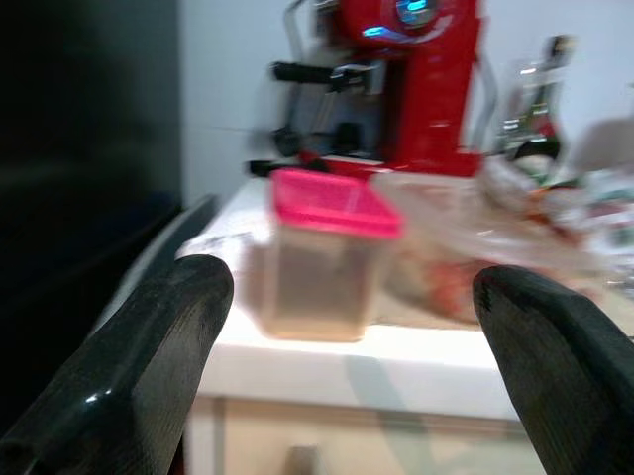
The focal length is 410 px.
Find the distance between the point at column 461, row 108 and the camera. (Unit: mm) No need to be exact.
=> That's 516 mm.
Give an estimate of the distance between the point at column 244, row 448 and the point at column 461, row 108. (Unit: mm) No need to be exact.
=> roughly 461 mm
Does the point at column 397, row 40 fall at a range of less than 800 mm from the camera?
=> yep
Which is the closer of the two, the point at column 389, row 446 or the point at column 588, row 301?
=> It looks like the point at column 588, row 301 is nearer.
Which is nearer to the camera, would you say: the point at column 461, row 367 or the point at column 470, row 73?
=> The point at column 461, row 367, by the look of it.
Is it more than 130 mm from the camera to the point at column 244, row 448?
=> yep
